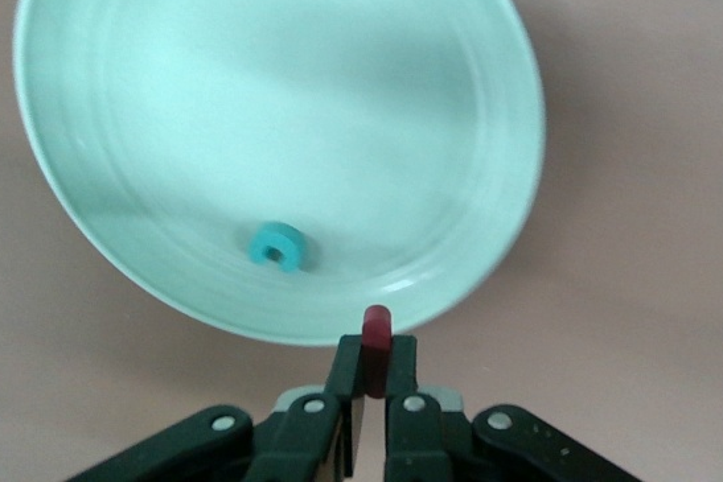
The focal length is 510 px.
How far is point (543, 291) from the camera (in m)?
0.243
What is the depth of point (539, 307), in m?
0.247
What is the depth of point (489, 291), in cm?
24.5
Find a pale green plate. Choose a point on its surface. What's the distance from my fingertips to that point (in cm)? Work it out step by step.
Where the fingertips would meet: pixel (376, 364), depth ≈ 16.4 cm
Pale green plate: pixel (262, 38), depth ≈ 19.9 cm
Forward = object depth - fingertip depth = 19.9 - 16.4 = 3.5 cm
Right of the fingertips ≈ -4.7 cm
Down from the fingertips ≈ -11.4 cm
Straight-line distance = √(forward² + right² + down²) = √(3.5² + (-4.7)² + (-11.4)²) = 12.8 cm
